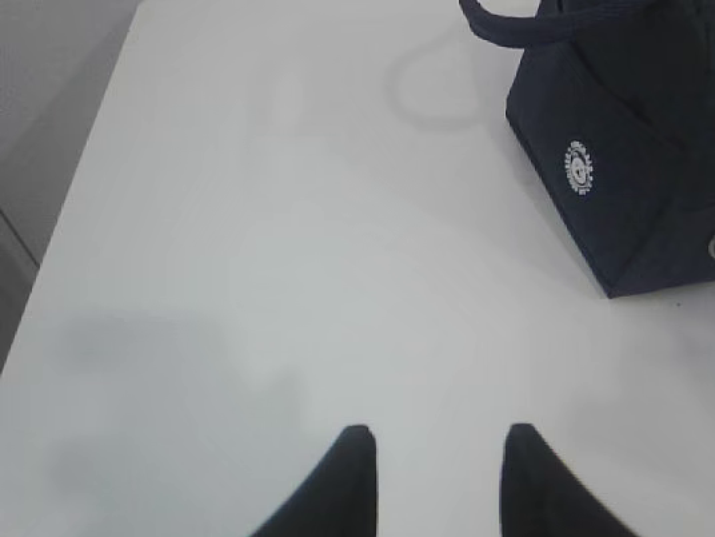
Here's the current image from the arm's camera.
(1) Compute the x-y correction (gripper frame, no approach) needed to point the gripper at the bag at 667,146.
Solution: right: 9.9 cm, up: 3.5 cm
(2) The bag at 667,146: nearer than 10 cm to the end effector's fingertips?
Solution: nope
